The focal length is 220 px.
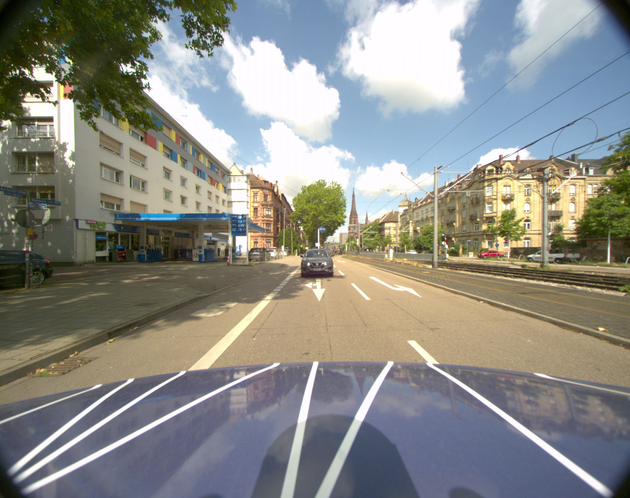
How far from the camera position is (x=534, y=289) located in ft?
26.2

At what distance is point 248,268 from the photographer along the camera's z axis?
17677 mm

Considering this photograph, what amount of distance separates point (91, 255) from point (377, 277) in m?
24.2

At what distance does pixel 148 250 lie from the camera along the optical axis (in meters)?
25.0

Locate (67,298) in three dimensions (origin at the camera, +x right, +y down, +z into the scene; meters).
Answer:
(-7.94, 1.52, 7.07)

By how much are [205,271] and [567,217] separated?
67375mm

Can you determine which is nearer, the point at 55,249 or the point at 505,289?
the point at 505,289

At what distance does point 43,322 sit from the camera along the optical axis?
501 centimetres

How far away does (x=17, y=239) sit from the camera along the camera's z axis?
1805cm

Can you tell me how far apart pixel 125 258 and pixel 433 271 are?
2760 cm

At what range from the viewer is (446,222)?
60910 millimetres

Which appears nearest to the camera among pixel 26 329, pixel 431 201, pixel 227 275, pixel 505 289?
pixel 26 329

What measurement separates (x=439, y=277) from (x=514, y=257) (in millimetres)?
31922

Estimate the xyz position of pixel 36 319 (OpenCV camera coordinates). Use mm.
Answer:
(-6521, 1587, 5148)

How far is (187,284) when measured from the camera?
33.3 ft

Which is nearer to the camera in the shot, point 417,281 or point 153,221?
point 417,281

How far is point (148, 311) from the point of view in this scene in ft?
19.8

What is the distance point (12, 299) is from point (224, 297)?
6.12 metres

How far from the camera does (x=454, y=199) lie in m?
57.9

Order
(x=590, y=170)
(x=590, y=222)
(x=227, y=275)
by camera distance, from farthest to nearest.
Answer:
1. (x=590, y=170)
2. (x=590, y=222)
3. (x=227, y=275)

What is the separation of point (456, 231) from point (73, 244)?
6767 centimetres

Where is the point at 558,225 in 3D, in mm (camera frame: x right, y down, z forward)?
(49443, -5285, 45141)

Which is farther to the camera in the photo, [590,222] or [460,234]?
[460,234]
